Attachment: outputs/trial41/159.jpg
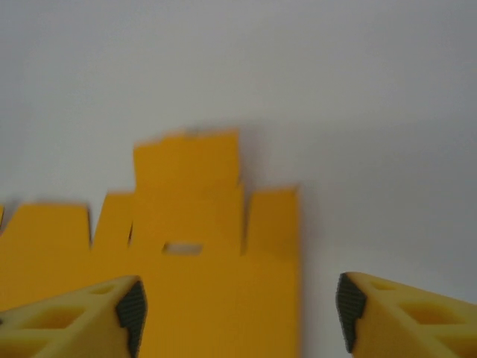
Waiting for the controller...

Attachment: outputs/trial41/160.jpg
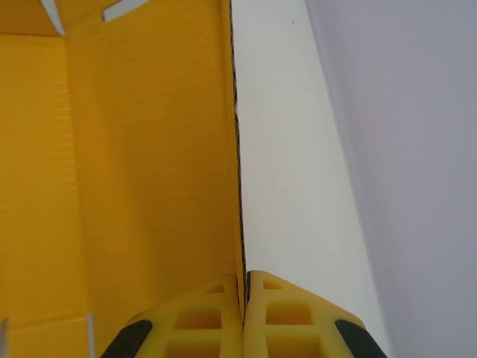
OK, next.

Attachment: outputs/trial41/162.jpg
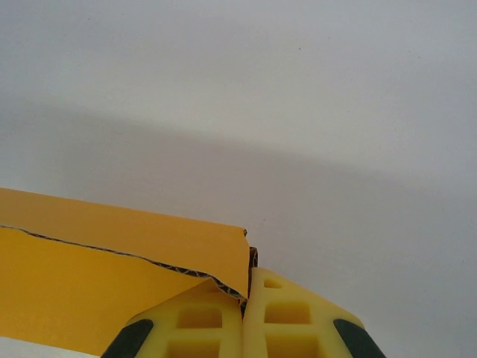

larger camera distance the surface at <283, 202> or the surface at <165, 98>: the surface at <165, 98>
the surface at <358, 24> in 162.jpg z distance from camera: 10.1 inches
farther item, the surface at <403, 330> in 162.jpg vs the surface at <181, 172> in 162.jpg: the surface at <181, 172> in 162.jpg
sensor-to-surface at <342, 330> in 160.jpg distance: 2.3 inches
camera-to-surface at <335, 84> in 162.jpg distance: 9.4 inches
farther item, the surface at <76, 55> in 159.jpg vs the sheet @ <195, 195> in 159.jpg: the surface at <76, 55> in 159.jpg
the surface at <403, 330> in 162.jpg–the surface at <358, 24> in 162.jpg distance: 9.6 inches
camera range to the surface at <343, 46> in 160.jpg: 16.8 inches
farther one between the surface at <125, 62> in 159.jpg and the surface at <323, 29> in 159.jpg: the surface at <125, 62> in 159.jpg
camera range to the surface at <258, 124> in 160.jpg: 12.4 inches
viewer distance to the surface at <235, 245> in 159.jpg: 8.2 inches
